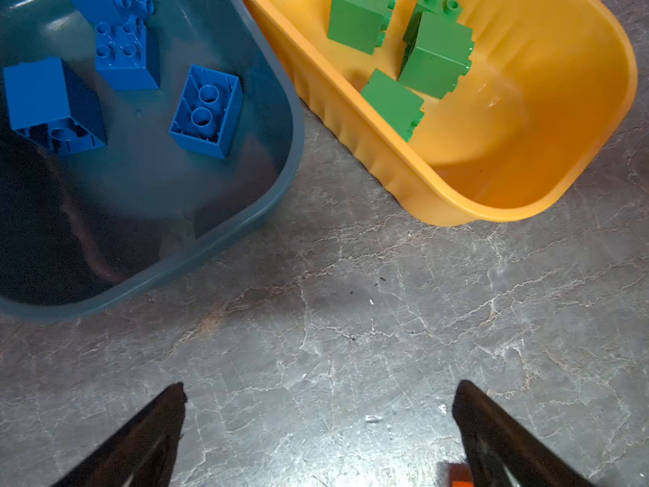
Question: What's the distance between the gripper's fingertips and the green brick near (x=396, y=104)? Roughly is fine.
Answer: The green brick near (x=396, y=104) is 17 cm away.

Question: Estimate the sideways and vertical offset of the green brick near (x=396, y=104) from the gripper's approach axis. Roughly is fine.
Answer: Aligning the claw with the green brick near (x=396, y=104) in the gripper's own frame takes 5 cm to the right and 8 cm up.

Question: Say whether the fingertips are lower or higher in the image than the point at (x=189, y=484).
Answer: In the image, the fingertips appear higher than the point at (x=189, y=484).

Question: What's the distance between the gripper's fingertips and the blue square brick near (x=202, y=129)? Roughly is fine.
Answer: The blue square brick near (x=202, y=129) is 16 cm away.

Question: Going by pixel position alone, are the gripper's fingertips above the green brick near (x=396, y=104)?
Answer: No.

